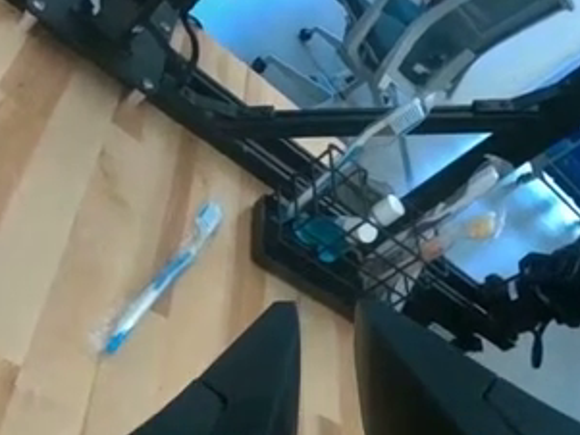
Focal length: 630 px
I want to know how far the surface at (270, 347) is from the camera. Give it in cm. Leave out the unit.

8.4

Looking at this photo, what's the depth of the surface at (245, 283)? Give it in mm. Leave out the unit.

531

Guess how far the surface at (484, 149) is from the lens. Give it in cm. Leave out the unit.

61.1

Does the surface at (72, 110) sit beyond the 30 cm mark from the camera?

Yep

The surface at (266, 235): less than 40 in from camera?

Yep

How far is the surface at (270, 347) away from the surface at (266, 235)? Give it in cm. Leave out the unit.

48.4

